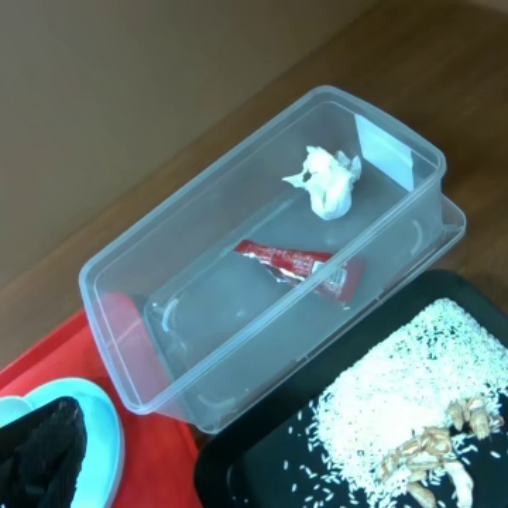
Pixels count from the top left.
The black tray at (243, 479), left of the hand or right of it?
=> left
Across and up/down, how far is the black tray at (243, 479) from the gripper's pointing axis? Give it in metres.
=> left 0.051 metres, then down 0.257 metres
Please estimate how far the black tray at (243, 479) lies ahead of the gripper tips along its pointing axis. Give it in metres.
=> 0.195 metres
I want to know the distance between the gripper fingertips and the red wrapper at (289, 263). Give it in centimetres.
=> 36.4 centimetres
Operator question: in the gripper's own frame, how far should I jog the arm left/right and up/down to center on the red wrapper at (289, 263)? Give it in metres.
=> left 0.016 metres, then down 0.128 metres
